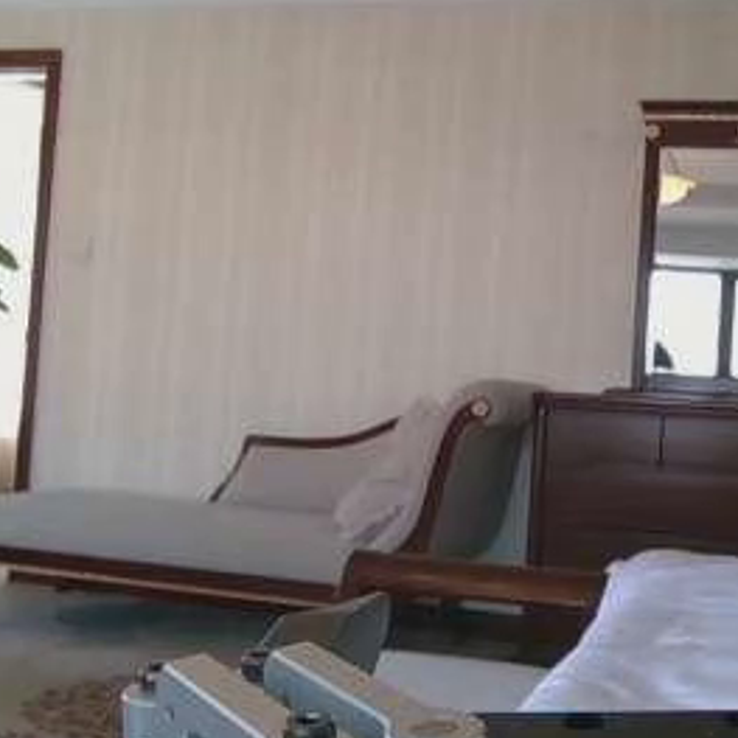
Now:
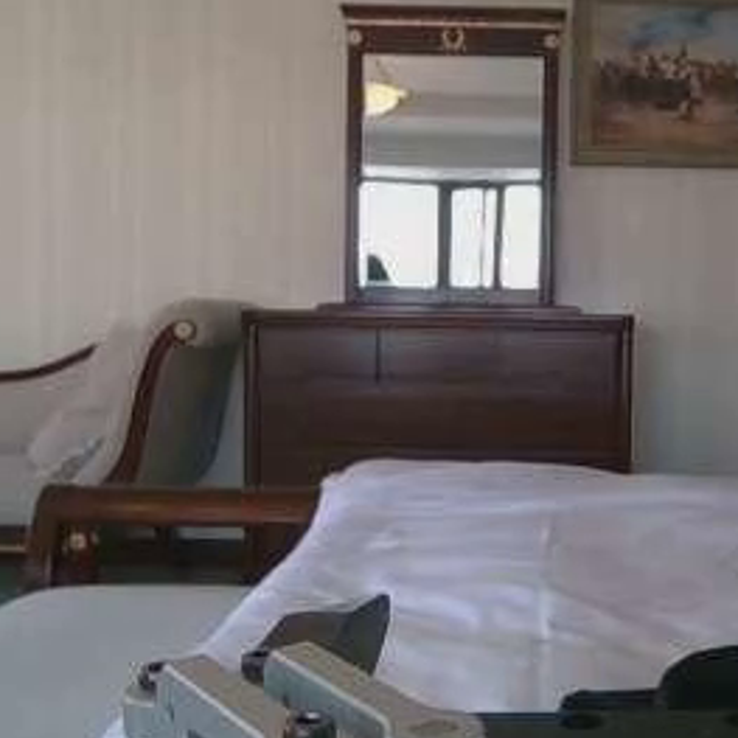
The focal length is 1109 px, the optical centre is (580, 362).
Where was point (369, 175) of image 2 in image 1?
[660, 264]
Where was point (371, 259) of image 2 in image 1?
[658, 347]
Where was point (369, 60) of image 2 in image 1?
[664, 153]
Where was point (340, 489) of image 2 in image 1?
[628, 578]
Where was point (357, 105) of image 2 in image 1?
[652, 196]
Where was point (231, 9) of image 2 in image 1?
[538, 108]
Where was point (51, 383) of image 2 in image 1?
[359, 451]
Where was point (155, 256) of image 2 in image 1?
[457, 337]
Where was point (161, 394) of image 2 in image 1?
[455, 468]
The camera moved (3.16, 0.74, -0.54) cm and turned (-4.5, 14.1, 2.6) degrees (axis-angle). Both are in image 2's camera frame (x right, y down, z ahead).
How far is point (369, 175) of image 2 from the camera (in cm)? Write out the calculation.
In image 1: (660, 264)
Lens distortion: small
Corrected for the turn = (660, 264) rotated by (4.5, -14.1, -2.6) degrees = (378, 176)
Disparity in x = 378 − 369 = 9 px, too small to triangulate
Estimated depth ≈ 366.7 cm
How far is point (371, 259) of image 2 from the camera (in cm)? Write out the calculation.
In image 1: (658, 347)
Lens distortion: small
Corrected for the turn = (658, 347) rotated by (4.5, -14.1, -2.6) degrees = (380, 261)
Disparity in x = 380 − 371 = 9 px, too small to triangulate
Estimated depth ≈ 368.3 cm
